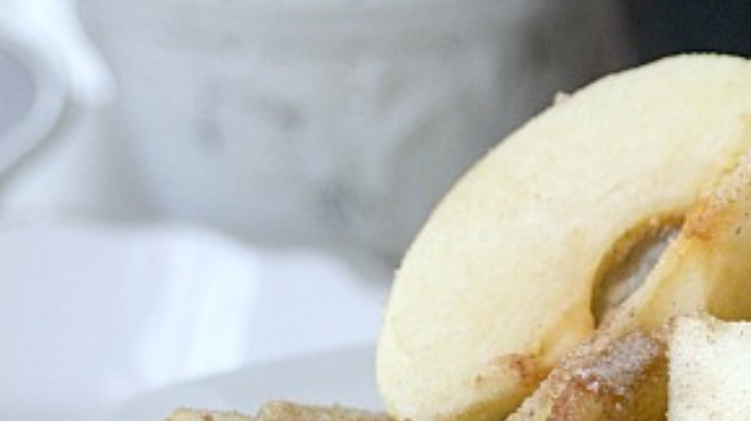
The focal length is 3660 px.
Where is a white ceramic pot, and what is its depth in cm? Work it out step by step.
Position in the image: (313, 50)
Endpoints: (84, 24), (588, 71)
Size in pixels = √((588 − 84)² + (71 − 24)²) = 506 px
Physical size ≈ 12.1 cm
Distance from the camera = focal length × physical size / size in pixels = 3660 × 12.1 / 506 = 87.5 cm
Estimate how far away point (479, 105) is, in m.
0.890
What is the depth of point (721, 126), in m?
0.599
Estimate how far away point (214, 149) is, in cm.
89.1
